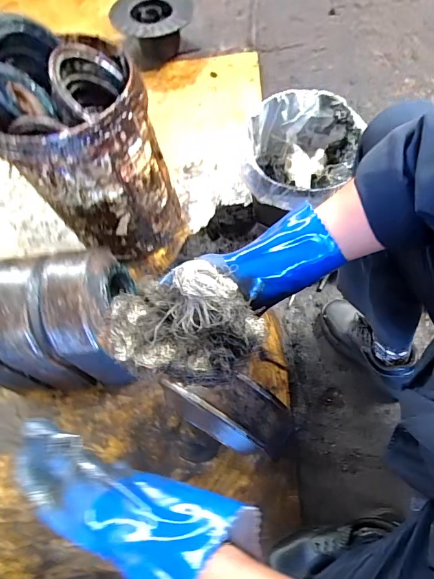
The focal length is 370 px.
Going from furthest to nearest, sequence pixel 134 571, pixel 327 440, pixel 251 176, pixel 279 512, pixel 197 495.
pixel 251 176 → pixel 327 440 → pixel 279 512 → pixel 197 495 → pixel 134 571

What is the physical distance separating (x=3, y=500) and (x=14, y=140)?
2.141 ft

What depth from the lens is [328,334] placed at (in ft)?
2.55

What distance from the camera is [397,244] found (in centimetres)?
36.7

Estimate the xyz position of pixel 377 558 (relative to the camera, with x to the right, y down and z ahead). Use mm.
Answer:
(149, 253, 277)

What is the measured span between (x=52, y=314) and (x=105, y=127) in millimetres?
331

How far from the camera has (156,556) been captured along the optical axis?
22.2 cm

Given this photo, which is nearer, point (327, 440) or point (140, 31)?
point (327, 440)

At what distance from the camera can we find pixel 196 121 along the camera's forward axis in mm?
1217

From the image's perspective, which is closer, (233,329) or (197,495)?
(197,495)

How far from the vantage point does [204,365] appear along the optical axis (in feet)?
1.33

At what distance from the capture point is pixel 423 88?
1187mm

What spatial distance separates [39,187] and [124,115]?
230 mm

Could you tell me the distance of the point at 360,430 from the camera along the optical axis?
2.177 ft

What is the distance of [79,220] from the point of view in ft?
2.97

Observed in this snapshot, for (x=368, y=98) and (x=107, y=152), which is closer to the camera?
(x=107, y=152)

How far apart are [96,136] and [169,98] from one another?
628 mm

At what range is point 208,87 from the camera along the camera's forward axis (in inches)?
51.26

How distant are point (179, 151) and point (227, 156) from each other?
0.428ft

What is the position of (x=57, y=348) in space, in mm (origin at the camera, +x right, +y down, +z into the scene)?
(-266, 118, 704)

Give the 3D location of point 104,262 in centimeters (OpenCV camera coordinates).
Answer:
(-18.6, -2.9, 73.5)

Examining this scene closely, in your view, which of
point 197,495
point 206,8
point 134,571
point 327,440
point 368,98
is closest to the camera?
point 134,571

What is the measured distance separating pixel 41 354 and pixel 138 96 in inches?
19.58
